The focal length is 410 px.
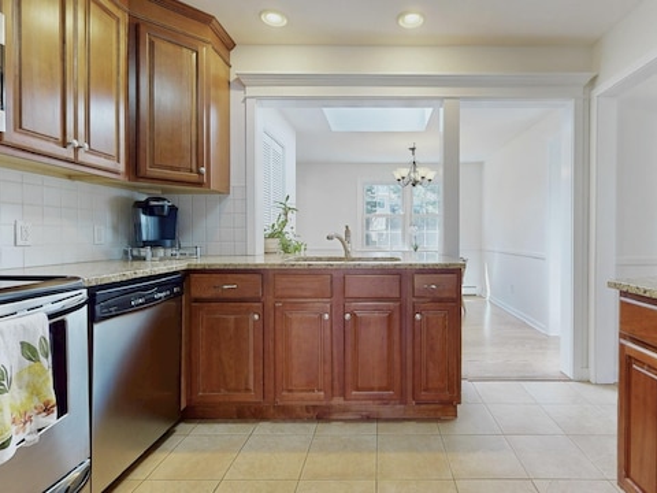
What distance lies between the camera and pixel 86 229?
2.42 metres

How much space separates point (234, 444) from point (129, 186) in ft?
5.49

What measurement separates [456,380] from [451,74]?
1974 millimetres

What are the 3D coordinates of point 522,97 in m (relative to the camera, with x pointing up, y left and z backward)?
(1.04, -1.35, -2.69)

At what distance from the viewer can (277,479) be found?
1803 mm

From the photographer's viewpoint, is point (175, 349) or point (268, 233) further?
point (268, 233)

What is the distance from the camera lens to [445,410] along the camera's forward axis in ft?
7.38

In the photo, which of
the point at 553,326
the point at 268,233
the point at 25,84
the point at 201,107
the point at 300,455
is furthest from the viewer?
the point at 553,326

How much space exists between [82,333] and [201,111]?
1.48m

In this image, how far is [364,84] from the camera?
277 cm

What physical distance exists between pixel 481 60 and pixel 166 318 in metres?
2.53

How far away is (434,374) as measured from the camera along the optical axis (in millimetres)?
2203

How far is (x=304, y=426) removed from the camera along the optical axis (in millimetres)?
2290

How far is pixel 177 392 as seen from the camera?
2.25 m

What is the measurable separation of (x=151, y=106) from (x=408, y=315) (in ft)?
5.96

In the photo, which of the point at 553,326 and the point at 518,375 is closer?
the point at 518,375

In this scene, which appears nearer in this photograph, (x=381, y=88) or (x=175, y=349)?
(x=175, y=349)

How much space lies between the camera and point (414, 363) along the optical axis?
2.22 m

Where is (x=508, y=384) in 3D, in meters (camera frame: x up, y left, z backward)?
(-0.97, -1.27, -2.74)

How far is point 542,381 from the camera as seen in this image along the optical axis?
2749 millimetres

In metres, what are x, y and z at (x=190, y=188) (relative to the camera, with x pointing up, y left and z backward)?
(0.36, 0.83, -2.58)

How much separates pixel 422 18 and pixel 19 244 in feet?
7.89

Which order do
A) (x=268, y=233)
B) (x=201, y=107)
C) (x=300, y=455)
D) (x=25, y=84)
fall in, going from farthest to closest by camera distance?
(x=268, y=233), (x=201, y=107), (x=300, y=455), (x=25, y=84)
